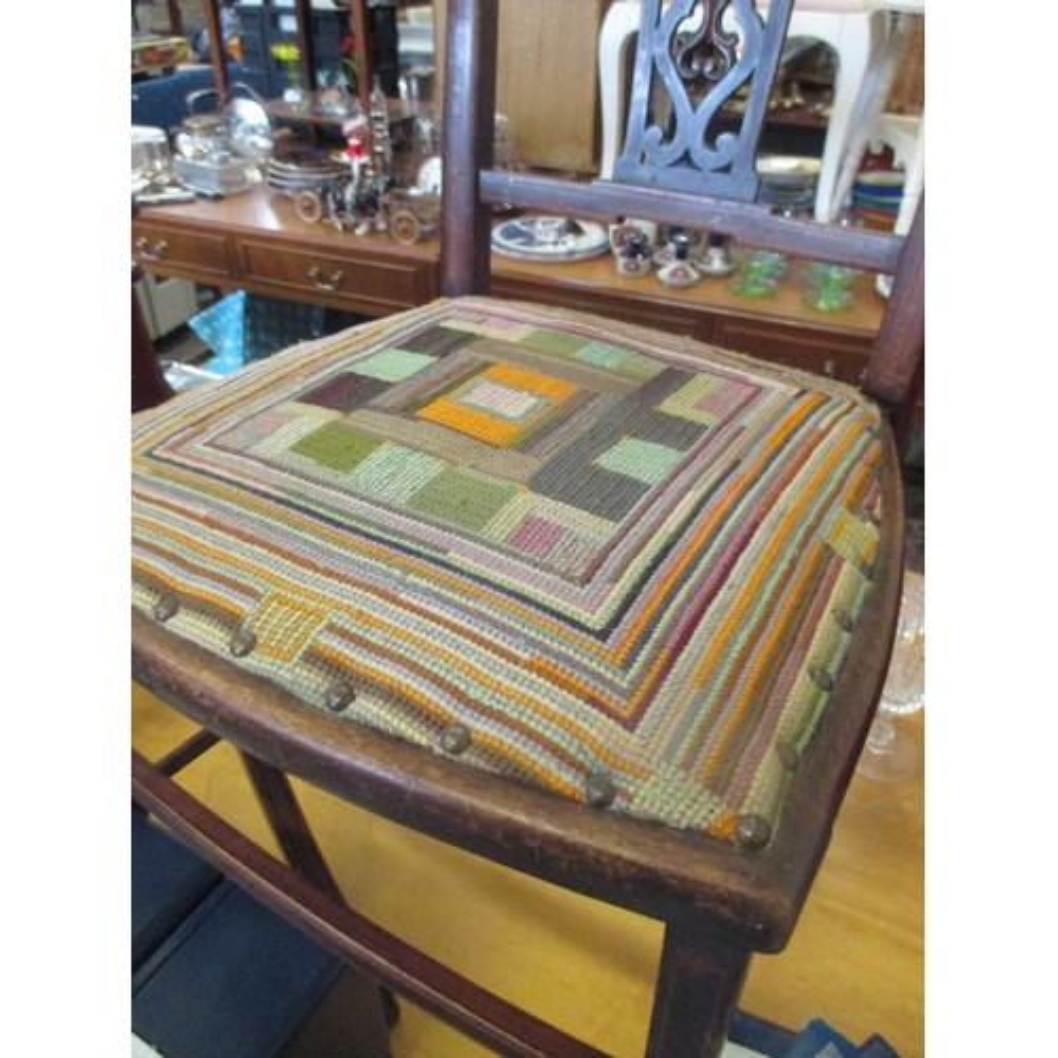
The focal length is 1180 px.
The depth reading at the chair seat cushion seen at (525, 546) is 25 inches.
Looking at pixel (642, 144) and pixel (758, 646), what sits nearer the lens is pixel (758, 646).
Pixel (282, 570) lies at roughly 25 inches from the camera.
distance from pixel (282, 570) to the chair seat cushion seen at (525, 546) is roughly 5 inches
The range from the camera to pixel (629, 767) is 22 inches.
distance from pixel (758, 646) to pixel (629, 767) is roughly 4 inches
